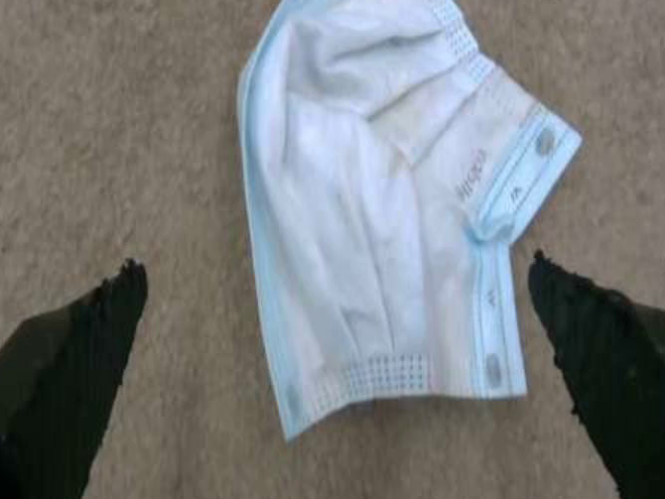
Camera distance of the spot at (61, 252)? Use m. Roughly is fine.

0.15 m

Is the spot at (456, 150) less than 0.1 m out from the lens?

no

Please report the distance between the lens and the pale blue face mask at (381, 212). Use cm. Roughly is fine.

16 cm

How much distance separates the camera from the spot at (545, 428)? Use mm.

166 mm

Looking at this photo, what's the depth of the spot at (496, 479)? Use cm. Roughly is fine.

16 cm

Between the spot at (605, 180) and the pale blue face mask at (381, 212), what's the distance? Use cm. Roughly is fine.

9 cm

